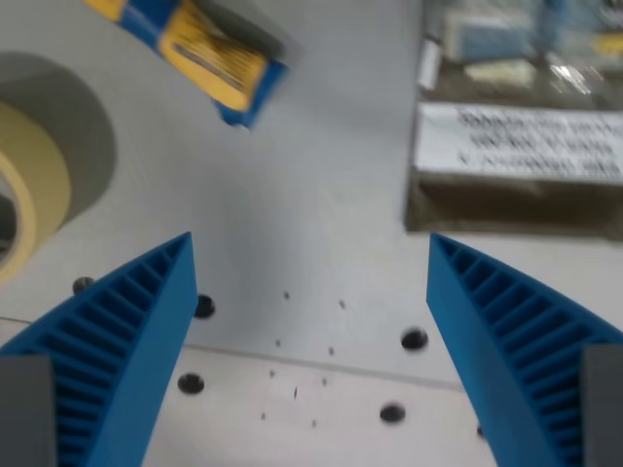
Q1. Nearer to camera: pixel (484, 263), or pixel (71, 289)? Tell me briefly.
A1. Weighing pixel (484, 263) against pixel (71, 289) for camera distance, the nearer is pixel (484, 263).

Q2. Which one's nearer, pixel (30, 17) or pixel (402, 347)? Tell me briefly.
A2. Between pixel (30, 17) and pixel (402, 347), the lens is nearest to pixel (30, 17).

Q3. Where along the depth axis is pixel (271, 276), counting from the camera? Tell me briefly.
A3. The distance from the camera to pixel (271, 276) is 36.3 centimetres.

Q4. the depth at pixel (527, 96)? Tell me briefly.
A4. Pixel (527, 96) appears at a camera distance of 31.6 centimetres.

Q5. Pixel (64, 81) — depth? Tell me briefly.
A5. Measured from the camera, pixel (64, 81) is 31.4 centimetres away.

